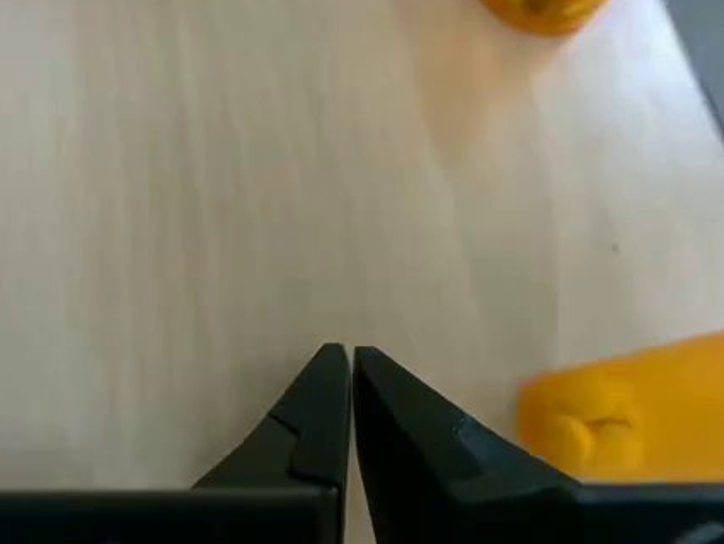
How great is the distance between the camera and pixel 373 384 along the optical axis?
88 mm

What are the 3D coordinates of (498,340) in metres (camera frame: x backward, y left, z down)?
(-0.123, -0.029, 0.015)

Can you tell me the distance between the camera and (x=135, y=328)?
0.106m

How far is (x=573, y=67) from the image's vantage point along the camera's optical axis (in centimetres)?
15.2

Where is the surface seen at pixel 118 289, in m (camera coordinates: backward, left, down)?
(-0.107, 0.049, 0.003)

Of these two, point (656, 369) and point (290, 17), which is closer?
point (656, 369)

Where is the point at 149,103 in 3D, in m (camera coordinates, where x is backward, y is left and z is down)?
(-0.121, 0.048, -0.038)

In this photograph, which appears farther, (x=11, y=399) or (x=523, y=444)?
(x=523, y=444)

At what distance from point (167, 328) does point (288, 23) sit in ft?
0.264

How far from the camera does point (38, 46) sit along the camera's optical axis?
0.119m

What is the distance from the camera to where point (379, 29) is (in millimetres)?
142

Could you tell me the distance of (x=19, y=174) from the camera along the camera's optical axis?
0.109 metres

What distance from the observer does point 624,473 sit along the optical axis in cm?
10.2

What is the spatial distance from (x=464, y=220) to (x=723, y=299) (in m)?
0.066

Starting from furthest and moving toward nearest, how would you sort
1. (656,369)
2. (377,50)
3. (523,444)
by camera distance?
(377,50)
(523,444)
(656,369)

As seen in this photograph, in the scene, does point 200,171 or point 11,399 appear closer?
point 11,399

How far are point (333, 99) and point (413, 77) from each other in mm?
22

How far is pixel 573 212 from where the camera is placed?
13.8cm

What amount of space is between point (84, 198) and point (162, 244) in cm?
1.9

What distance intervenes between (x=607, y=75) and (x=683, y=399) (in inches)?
3.90

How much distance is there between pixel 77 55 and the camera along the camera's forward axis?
0.396 feet

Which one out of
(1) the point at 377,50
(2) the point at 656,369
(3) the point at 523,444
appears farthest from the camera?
(1) the point at 377,50

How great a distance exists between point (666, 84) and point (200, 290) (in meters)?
0.135
